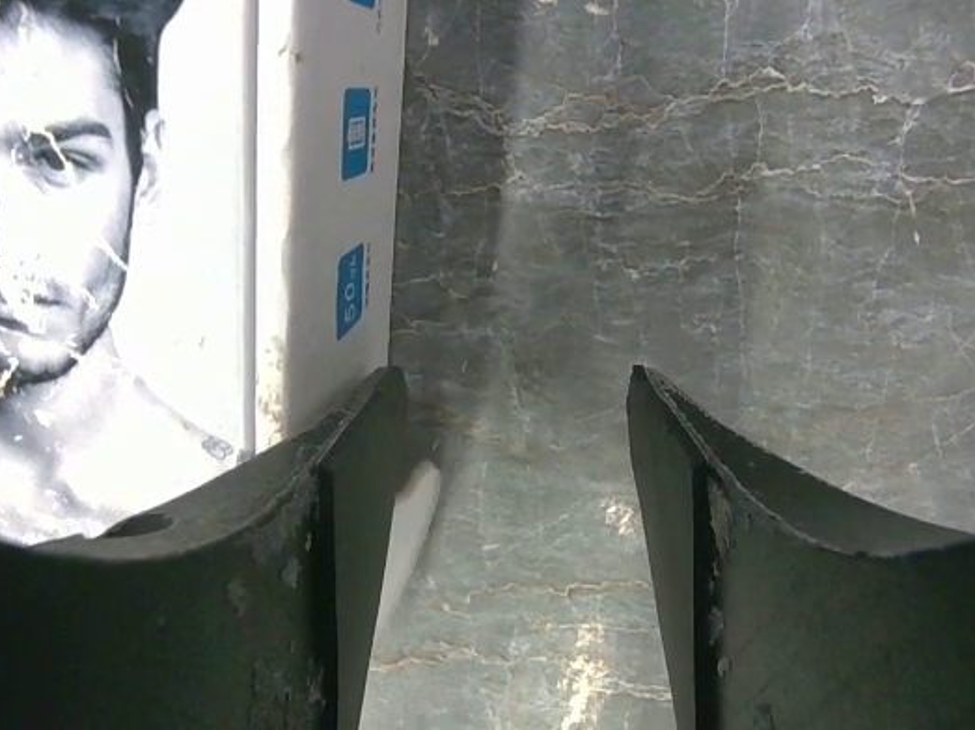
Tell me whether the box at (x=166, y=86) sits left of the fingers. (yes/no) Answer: Yes.
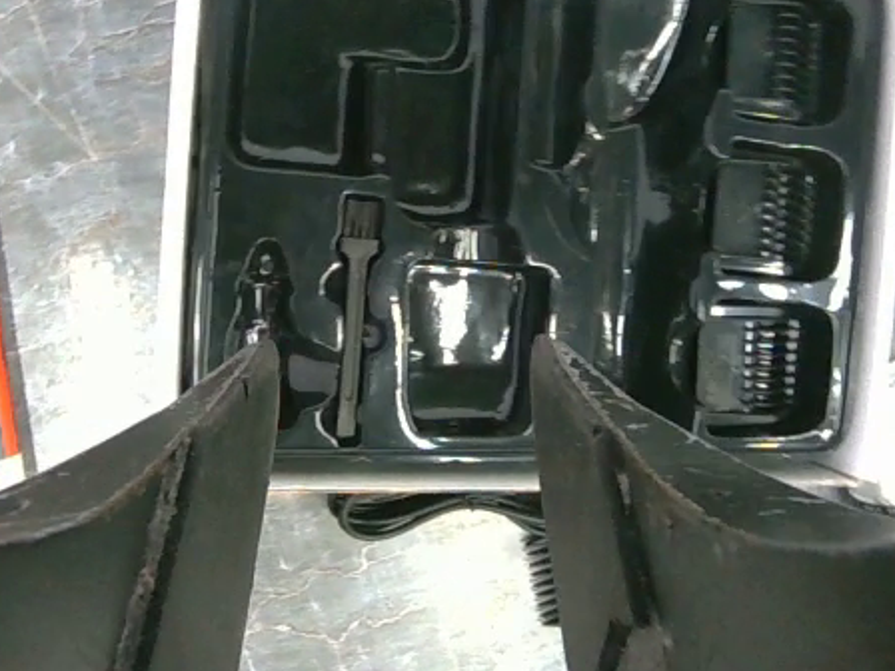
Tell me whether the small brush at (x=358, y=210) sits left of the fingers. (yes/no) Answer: Yes.
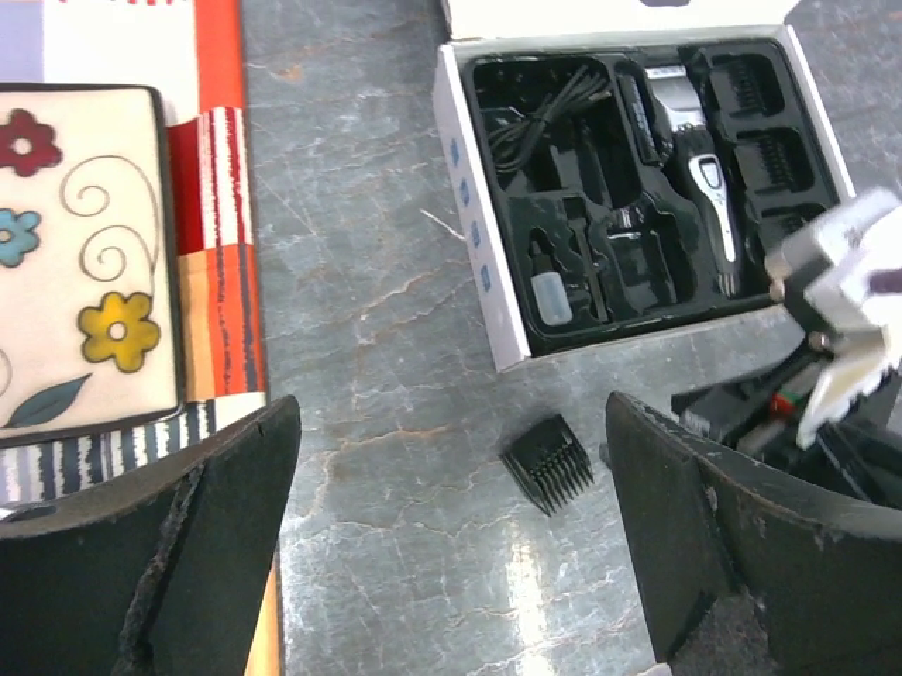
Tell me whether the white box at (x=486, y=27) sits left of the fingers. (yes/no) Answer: No.
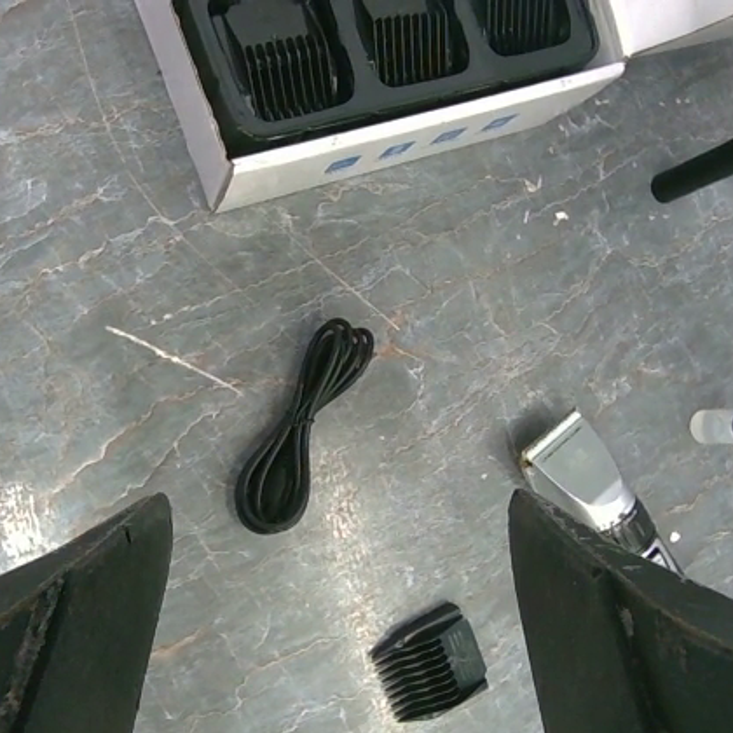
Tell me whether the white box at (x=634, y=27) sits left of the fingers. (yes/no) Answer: No.
